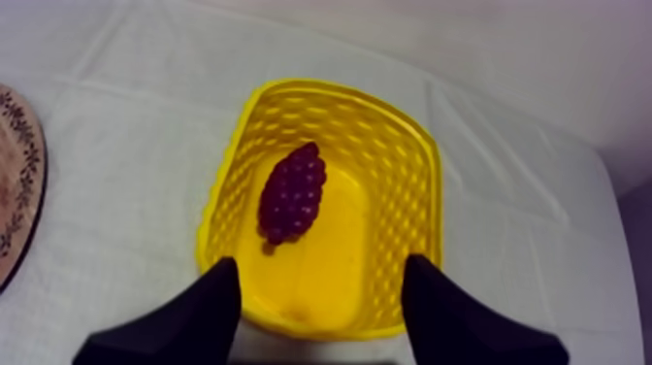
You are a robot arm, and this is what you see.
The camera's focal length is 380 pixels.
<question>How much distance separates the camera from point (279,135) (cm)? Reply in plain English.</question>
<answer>Somewhere near 38.3 cm.</answer>
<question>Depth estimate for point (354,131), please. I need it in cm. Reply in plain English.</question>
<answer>38.7 cm from the camera.</answer>
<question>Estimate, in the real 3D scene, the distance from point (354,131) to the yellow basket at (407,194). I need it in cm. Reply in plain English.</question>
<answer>About 8.5 cm.</answer>
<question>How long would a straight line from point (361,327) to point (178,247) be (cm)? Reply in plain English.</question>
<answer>My estimate is 18.5 cm.</answer>
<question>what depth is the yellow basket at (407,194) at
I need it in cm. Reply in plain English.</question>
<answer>I'd estimate 36.8 cm.</answer>
